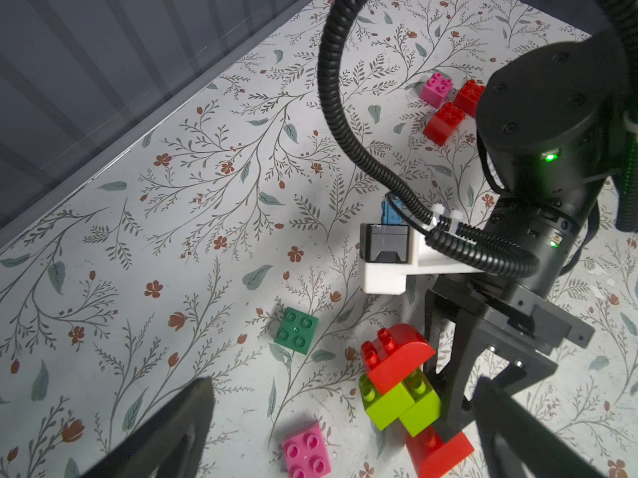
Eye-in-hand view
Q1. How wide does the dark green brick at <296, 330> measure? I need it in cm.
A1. 3.2 centimetres or so.

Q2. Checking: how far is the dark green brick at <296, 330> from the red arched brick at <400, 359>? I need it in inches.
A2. Around 3.9 inches, point to point.

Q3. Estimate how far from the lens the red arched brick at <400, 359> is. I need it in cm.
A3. I'd say 18.7 centimetres.

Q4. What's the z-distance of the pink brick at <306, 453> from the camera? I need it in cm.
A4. Around 21.2 centimetres.

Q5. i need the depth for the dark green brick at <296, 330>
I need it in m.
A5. Around 0.243 metres.

